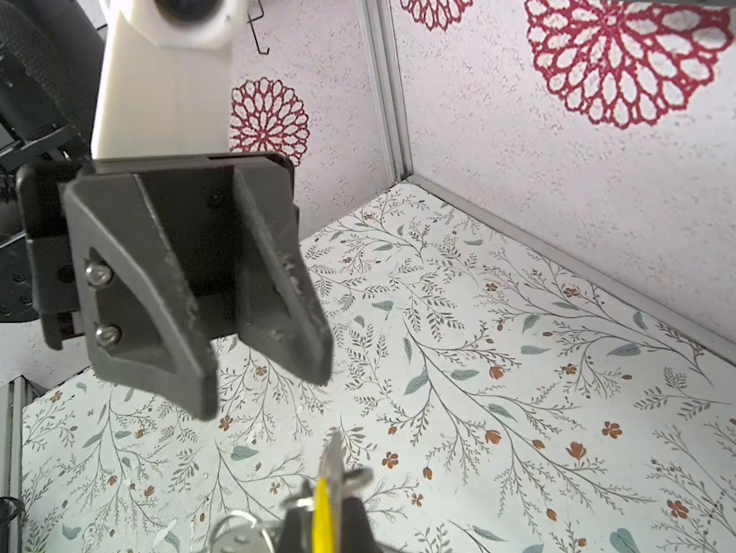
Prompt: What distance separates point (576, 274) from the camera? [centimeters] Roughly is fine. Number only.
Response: 62

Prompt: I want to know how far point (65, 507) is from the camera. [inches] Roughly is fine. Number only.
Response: 20

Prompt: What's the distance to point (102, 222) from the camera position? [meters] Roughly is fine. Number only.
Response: 0.13

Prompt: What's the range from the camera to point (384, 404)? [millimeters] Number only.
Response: 538

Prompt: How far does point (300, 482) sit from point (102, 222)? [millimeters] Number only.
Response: 423

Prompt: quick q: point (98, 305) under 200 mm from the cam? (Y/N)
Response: Y

